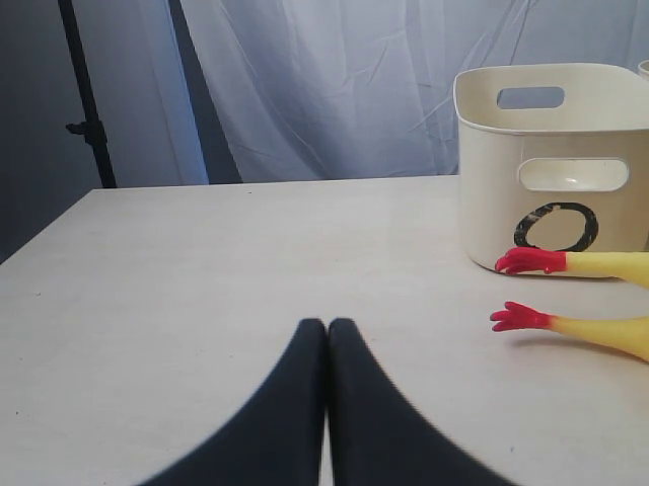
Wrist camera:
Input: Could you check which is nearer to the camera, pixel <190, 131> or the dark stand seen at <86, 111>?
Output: The dark stand seen at <86, 111>
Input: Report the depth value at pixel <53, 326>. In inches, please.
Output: 18.2 inches
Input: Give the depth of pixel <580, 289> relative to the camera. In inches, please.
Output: 17.4 inches
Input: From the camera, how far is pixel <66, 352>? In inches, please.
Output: 16.9 inches
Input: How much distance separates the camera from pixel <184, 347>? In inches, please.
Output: 16.6 inches
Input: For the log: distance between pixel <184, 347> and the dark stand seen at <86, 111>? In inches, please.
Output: 20.7 inches
